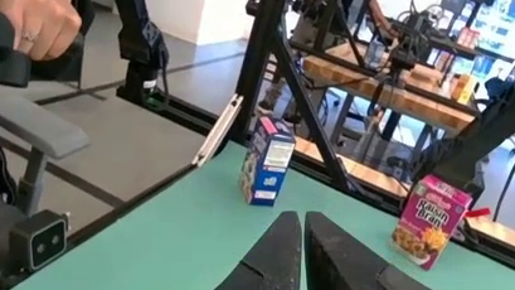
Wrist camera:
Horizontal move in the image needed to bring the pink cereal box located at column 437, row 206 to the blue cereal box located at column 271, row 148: left.
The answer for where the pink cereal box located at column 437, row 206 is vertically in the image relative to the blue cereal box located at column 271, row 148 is down.
